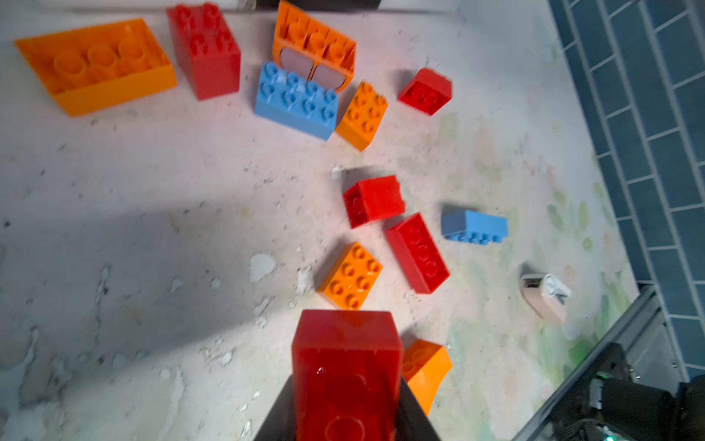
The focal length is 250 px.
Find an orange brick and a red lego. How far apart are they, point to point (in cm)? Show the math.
Orange brick: pixel (346, 287), depth ≈ 19.0 cm
Red lego: pixel (346, 348), depth ≈ 6.5 cm
Offset across the image ≈ 0.9 cm
Depth offset = 19.0 - 6.5 = 12.5 cm
Total distance = √(offset across the image² + depth offset²) = √(0.9² + 12.5²) = 12.5 cm
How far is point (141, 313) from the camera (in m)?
0.150
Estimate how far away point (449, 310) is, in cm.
25.8
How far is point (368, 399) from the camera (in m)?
0.069
